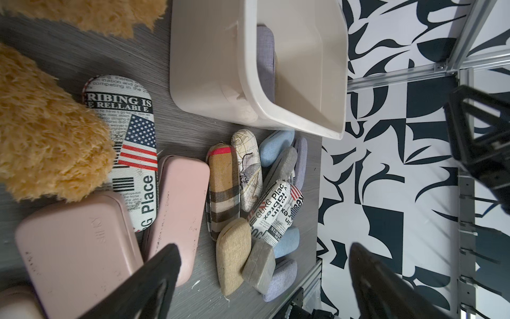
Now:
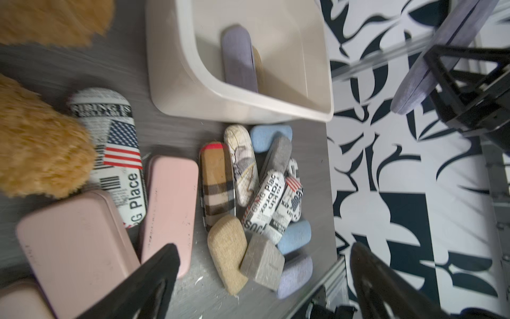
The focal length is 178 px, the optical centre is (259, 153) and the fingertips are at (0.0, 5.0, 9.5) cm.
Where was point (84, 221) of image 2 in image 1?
[96, 228]
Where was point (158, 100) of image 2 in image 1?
[178, 95]
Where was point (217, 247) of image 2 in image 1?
[227, 249]
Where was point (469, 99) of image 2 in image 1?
[478, 152]
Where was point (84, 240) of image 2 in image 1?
[94, 249]
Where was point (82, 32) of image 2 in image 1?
[129, 23]
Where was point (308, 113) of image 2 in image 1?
[323, 131]
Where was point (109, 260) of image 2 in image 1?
[119, 270]
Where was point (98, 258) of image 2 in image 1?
[108, 268]
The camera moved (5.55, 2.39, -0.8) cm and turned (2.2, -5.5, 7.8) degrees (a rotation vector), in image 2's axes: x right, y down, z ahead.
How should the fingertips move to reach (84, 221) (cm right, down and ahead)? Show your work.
Same point in image 1: (96, 228)
Lens distortion: small
Without the rotation = (96, 228) rotated by (-2.2, 5.5, -7.8) degrees = (133, 249)
Disparity in x = 133 - 84 = 49 px
Pixels from centre = 133 - 259 = -126 px
Depth = (focal length · move right - pixels from centre · move ahead) / disparity = (178 · 5.55 - (-126) · (-0.8)) / 49 = (987.9 - 100.8) / 49 = 887.1 / 49 = 18.1 cm
Right of the camera ≈ -17.9 cm
Down from the camera ≈ 6.5 cm
Offset = (right, down, depth) - fingertips = (-17.9, 6.5, 18.1) - (0.0, 5.0, 9.5) = (-17.9, 1.5, 8.6) cm
Is that point where the fingertips would close? no
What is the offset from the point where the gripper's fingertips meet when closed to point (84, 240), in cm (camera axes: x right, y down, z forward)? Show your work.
Same point in image 1: (94, 249)
Lens distortion: small
Without the rotation = (94, 249) rotated by (-2.2, 5.5, -7.8) degrees = (134, 270)
Disparity in x = 134 - 84 = 50 px
Pixels from centre = 134 - 259 = -125 px
Depth = (focal length · move right - pixels from centre · move ahead) / disparity = (178 · 5.55 - (-125) · (-0.8)) / 50 = (987.9 - 100) / 50 = 887.9 / 50 = 17.8 cm
Right of the camera ≈ -17.6 cm
Down from the camera ≈ 8.2 cm
Offset = (right, down, depth) - fingertips = (-17.6, 8.2, 17.8) - (0.0, 5.0, 9.5) = (-17.6, 3.2, 8.3) cm
Is that point where the fingertips would close? no
